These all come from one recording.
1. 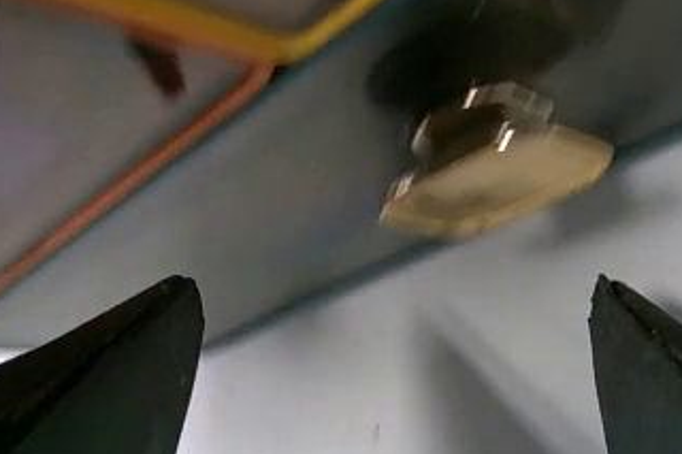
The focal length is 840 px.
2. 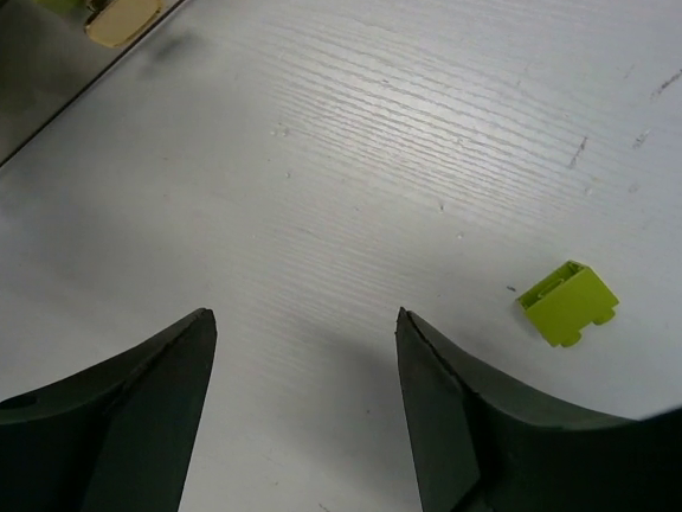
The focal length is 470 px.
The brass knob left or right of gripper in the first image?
right
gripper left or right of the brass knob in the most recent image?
right
